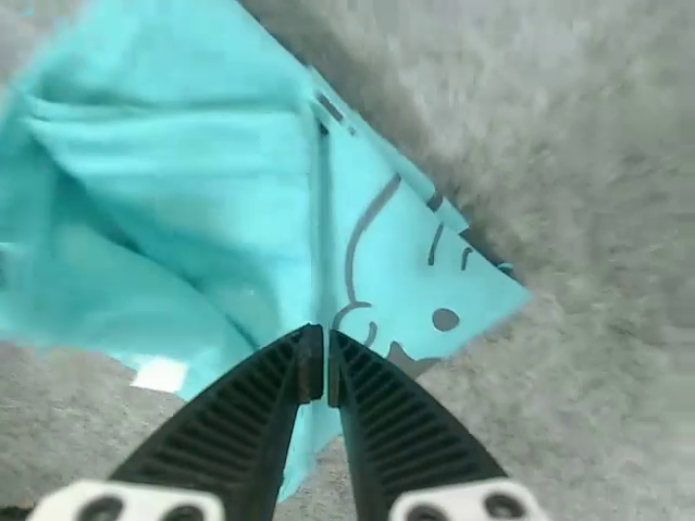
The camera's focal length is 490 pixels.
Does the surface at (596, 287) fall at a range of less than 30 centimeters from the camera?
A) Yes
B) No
A) Yes
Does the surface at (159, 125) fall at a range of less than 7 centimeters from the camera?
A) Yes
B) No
B) No
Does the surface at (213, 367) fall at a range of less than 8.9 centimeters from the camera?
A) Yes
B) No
B) No
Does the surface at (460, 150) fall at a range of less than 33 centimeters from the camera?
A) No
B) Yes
B) Yes
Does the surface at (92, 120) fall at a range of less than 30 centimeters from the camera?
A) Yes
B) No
A) Yes
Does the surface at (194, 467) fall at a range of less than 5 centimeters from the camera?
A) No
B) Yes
A) No
